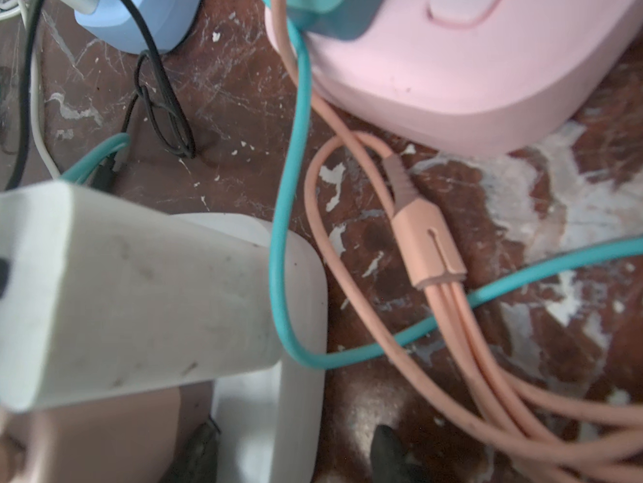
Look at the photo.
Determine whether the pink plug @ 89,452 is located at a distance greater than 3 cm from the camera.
Yes
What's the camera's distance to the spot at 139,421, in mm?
72 mm
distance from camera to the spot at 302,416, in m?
0.097 m
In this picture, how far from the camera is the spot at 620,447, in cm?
6.8 cm
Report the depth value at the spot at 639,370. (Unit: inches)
3.1 in
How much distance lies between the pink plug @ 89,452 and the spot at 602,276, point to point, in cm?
12.1 cm
